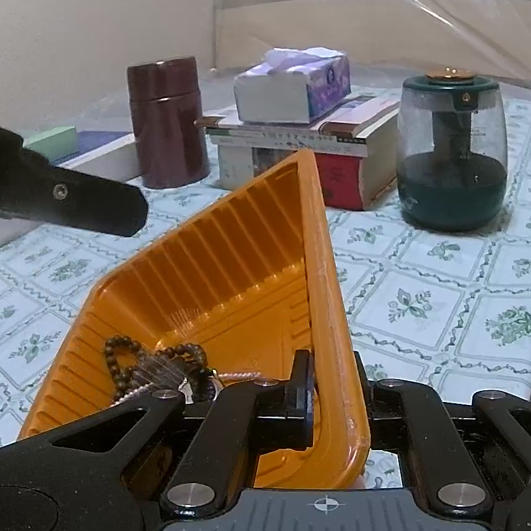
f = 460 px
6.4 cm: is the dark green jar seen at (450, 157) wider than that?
yes

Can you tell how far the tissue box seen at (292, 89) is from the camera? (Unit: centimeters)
48.7 cm from the camera.

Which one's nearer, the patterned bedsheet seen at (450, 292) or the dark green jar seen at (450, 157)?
The patterned bedsheet is closer.

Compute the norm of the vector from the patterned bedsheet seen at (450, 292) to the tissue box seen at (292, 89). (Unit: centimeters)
Best guess: 27.8 cm.

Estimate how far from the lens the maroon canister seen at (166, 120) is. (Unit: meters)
I'd estimate 0.613 m.

